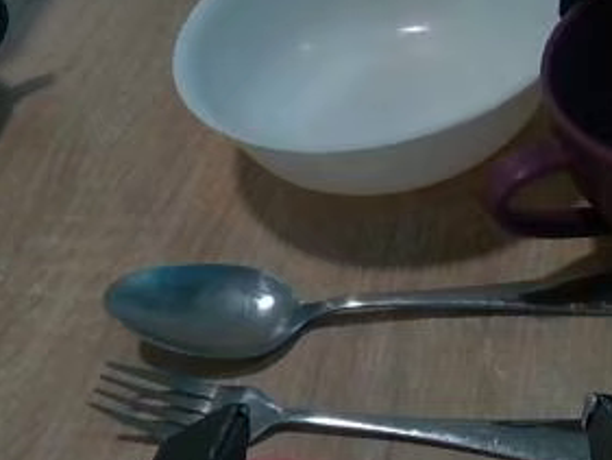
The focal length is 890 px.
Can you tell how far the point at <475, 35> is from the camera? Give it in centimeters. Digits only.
37.8

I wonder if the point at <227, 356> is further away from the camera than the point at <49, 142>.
No

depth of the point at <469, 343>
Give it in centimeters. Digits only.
28.2

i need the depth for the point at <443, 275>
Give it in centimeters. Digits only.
30.5

